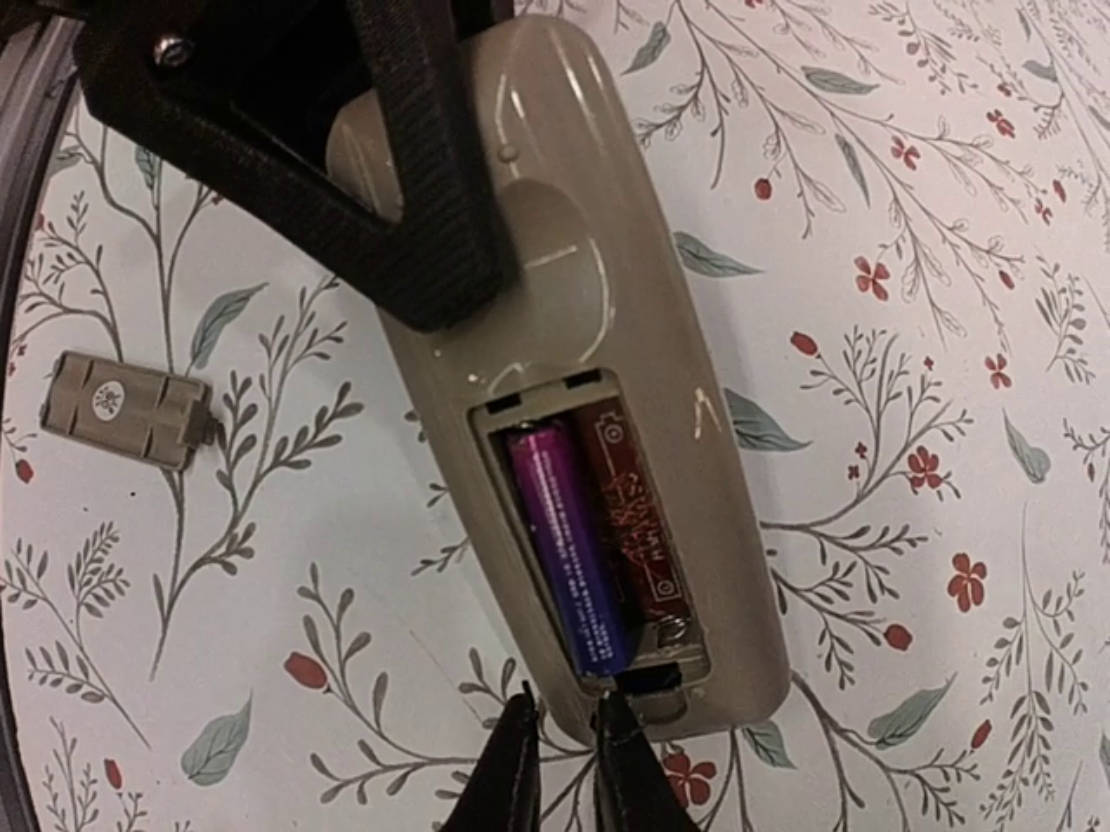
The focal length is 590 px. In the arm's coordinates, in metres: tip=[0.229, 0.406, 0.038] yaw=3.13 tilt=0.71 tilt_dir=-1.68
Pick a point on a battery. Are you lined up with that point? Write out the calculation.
Battery: pixel (541, 451)
Where the gripper would land if it went straight down: (562, 705)
Error right in the image ≈ -0.004 m
Error up in the image ≈ 0.044 m
Image right, in the arm's axes = (cos(yaw), sin(yaw)) = (cos(3.13), sin(3.13)) = (-1.000, 0.012)
Image up, in the arm's axes = (-sin(yaw), cos(yaw)) = (-0.012, -1.000)
Move = error right × image right + error up × image up = -0.004 × (-1.000, 0.012) + 0.044 × (-0.012, -1.000) = (0.003, -0.044) m
Target = tip + move = (0.229, 0.406) + (0.003, -0.044) = (0.232, 0.362) m
Distance to move = √(0.003² + (-0.044)²) = 0.044 m
Lined up (within 0.02 m)? 0.044 ≥ 0.02, so no
